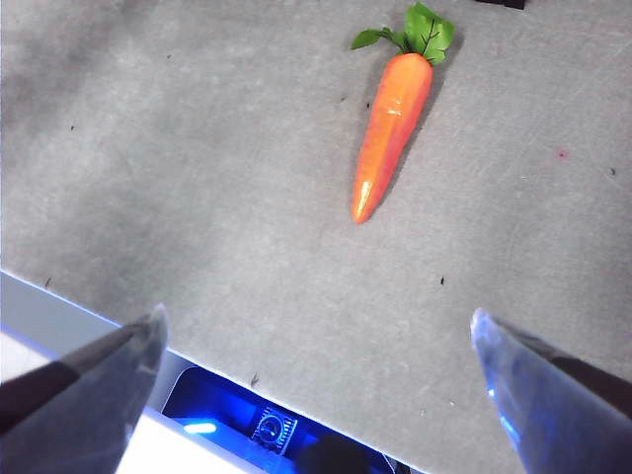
- the depth at the carrot at x=391, y=122?
A. 1.10 m
B. 0.35 m
C. 0.62 m
- B.
- Looking at this photo, what's the depth of the spot at pixel x=387, y=292?
A. 0.34 m
B. 0.67 m
- A.
- Is the spot at pixel x=577, y=79 more in the foreground than the spot at pixel x=435, y=457?
A. No
B. Yes
- A.
- Are the camera and the spot at pixel x=29, y=459 separated by more than 0.2 m?
A. Yes
B. No
- B.
- Give the depth of the spot at pixel x=420, y=423 relative to the camera.
A. 0.59 m
B. 0.31 m
C. 1.11 m
- B.
- Depth reading at the spot at pixel x=267, y=337?
A. 0.35 m
B. 0.21 m
C. 0.12 m
D. 0.60 m
- A.
- Next, the distance between the carrot at x=391, y=122 and the spot at pixel x=387, y=292.
A. 0.07 m
B. 0.13 m
C. 0.25 m
D. 0.04 m
- B.
- If I'm looking through this camera, how far away is the spot at pixel x=356, y=252?
A. 0.36 m
B. 0.18 m
- A.
